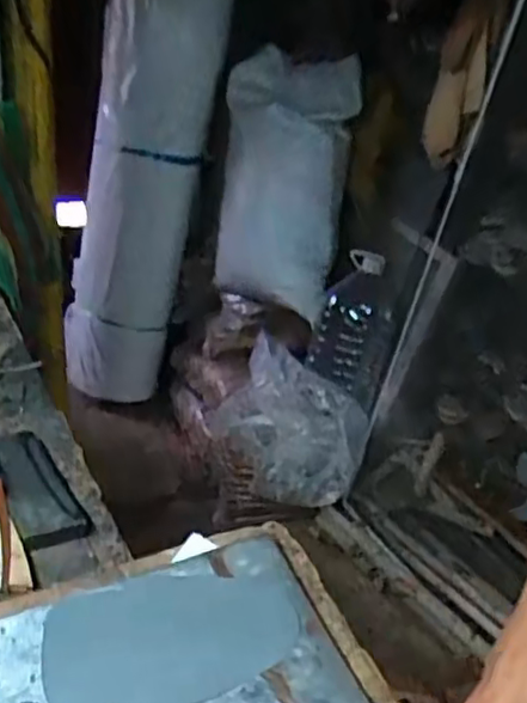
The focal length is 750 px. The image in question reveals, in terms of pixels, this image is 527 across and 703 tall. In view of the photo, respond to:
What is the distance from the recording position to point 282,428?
5.934 feet

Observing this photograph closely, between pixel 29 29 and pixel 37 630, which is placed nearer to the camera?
pixel 37 630

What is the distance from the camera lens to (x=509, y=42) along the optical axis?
148.7 cm

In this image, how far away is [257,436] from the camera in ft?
5.990

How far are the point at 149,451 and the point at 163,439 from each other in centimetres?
5.4

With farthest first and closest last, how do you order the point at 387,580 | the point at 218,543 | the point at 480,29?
the point at 387,580 → the point at 480,29 → the point at 218,543

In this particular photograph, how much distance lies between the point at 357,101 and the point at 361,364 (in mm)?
690

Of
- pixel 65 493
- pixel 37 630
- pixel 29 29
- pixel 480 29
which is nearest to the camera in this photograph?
pixel 37 630

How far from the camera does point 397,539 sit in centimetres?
177.1

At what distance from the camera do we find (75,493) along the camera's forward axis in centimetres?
65.8

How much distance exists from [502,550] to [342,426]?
478 mm

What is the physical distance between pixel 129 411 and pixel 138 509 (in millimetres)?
504

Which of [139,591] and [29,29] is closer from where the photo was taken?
[139,591]

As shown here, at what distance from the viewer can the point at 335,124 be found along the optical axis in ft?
6.361

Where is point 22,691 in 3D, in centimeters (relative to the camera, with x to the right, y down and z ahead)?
(-14.9, 21.0, 45.1)

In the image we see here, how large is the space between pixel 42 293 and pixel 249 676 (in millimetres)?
900

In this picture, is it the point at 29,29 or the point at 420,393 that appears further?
the point at 420,393

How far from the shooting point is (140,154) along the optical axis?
2.018 m

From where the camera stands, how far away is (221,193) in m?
2.090

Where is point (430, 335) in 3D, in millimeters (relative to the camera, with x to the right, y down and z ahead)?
(406, -37, 1824)

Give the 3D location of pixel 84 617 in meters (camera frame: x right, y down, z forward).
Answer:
(-0.121, 0.180, 0.498)

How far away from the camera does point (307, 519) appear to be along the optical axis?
184.0 centimetres

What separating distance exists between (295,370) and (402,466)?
367 millimetres
